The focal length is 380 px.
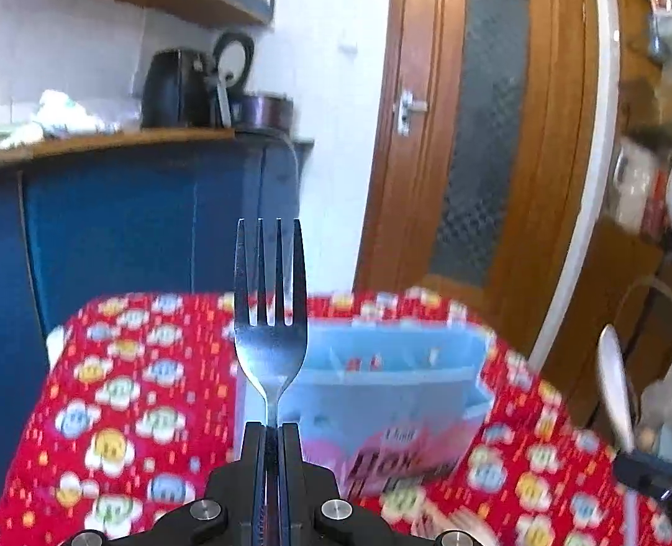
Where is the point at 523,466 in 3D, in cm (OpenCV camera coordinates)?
(17.9, 16.4, 28.7)

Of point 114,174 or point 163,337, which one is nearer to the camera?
point 163,337

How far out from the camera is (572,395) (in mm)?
1204

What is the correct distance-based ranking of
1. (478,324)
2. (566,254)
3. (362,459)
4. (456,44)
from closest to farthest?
(362,459), (478,324), (456,44), (566,254)

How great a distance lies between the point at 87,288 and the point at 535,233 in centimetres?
151.4

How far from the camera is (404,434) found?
0.229 meters

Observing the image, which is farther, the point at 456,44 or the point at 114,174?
the point at 456,44

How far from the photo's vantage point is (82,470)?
20.8cm

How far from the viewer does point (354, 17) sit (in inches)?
52.60

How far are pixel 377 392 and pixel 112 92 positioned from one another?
133.8 centimetres

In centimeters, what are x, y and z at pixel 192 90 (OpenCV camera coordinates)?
(-41.2, -58.1, 103.2)

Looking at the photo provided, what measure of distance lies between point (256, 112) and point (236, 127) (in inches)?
4.55

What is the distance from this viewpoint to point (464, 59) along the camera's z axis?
1266 mm

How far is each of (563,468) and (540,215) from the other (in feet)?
4.322

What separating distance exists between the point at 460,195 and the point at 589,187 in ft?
1.852

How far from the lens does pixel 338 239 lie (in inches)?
65.05

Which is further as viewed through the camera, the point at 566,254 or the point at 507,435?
the point at 566,254

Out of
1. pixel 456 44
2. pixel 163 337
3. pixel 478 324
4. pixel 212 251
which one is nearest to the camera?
pixel 163 337

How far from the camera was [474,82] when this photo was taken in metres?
1.288

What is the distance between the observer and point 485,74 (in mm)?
1268

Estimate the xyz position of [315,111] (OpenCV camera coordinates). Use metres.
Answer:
(-0.065, -0.677, 1.506)

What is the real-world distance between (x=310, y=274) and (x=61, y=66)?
131.6 centimetres

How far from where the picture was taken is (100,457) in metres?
0.221
